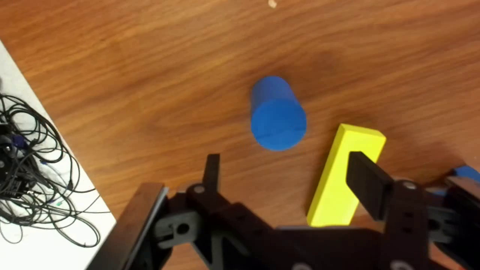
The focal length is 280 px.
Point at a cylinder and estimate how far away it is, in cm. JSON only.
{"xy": [278, 120], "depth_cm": 17.3}
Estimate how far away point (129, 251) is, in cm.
8.2
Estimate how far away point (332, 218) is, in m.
0.24
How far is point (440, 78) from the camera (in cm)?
21.1
